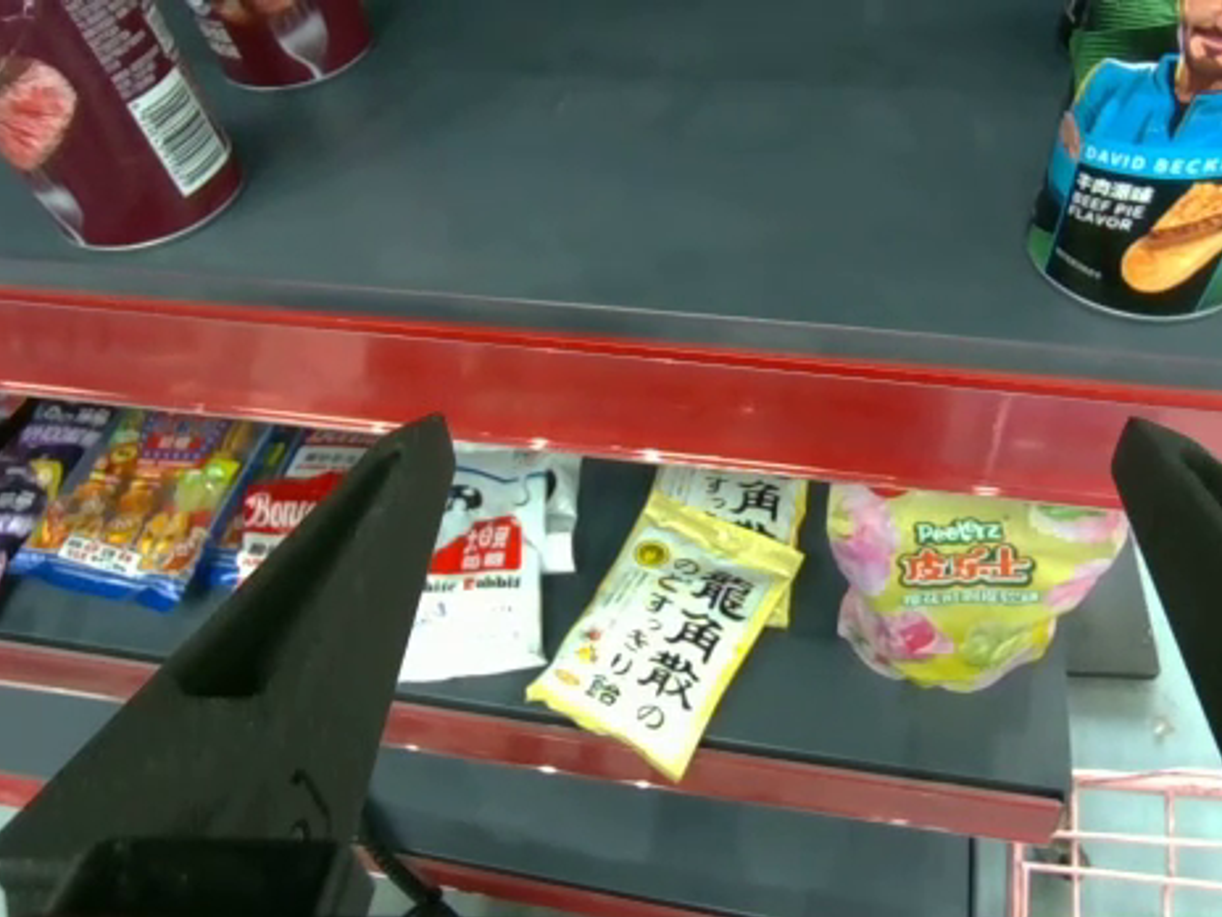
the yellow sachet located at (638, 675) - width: 5.0 inches.
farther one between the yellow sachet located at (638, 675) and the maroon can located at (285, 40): The yellow sachet.
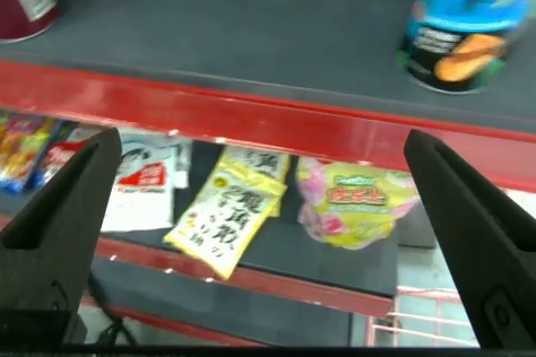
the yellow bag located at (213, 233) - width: 5.0 inches.
